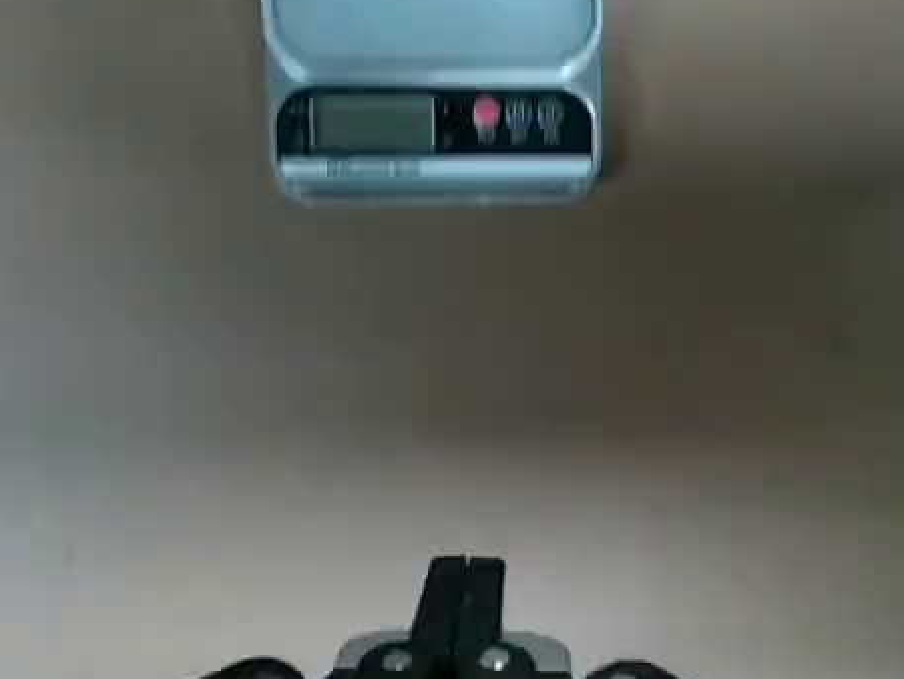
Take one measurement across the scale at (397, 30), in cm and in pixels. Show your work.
True size ≈ 14.4 cm
Endpoints: (263, 30), (602, 30)
Size in pixels = 602 - 263 = 339 px
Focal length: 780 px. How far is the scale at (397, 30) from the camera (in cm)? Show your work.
Distance = focal length × true size / size in pixels = 780 × 14.4 / 339 = 33.1 cm
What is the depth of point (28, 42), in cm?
34.0
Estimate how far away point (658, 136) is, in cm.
37.7
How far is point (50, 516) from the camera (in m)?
0.367
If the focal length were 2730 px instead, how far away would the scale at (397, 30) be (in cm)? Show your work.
Distance = focal length × true size / size in pixels = 2730 × 14.4 / 339 = 116.0 cm
